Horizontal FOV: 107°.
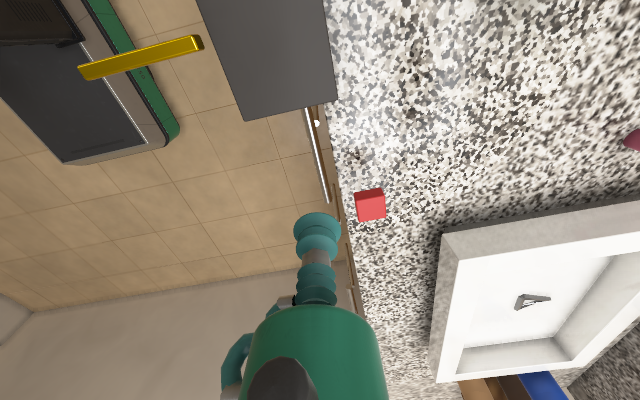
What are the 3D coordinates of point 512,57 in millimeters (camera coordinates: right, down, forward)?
(196, -145, 242)

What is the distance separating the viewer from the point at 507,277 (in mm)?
407

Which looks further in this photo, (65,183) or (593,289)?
(65,183)

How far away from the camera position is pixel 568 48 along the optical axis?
23.9cm

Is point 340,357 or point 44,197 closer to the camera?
point 340,357

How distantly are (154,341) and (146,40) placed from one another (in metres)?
1.749

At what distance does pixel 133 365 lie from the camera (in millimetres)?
1482

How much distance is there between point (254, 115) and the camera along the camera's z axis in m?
0.218

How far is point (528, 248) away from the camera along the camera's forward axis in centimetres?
29.4

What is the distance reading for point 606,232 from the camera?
289 millimetres

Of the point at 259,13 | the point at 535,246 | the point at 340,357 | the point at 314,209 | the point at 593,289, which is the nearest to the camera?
the point at 340,357

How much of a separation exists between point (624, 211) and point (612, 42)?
0.693ft

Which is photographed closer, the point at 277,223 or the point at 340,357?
the point at 340,357

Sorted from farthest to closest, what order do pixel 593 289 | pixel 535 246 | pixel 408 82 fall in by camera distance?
pixel 593 289 > pixel 535 246 > pixel 408 82

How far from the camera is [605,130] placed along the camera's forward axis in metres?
0.291

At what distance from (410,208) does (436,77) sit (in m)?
0.174

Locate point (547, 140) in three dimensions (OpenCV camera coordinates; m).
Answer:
(0.283, -0.074, 0.296)

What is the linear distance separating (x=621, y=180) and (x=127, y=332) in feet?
7.992

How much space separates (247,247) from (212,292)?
0.492m

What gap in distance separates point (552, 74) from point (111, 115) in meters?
1.233

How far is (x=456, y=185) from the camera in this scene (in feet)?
1.084

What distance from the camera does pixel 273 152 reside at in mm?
1275

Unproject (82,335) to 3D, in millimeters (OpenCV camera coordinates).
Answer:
(-1740, 993, 1745)
